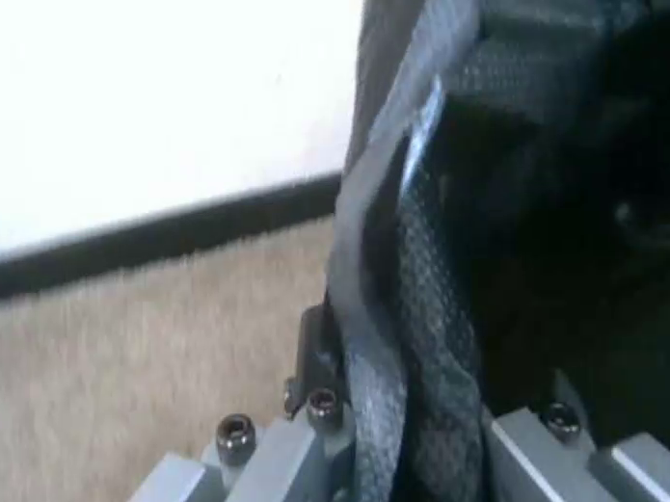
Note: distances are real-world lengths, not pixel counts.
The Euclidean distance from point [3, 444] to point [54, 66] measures 11.3 inches.
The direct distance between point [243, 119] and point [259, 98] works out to 1.1 inches.
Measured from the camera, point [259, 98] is 20.3 inches away.
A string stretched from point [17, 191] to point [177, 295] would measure 7.3 inches.
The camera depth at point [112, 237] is 21.7 inches.
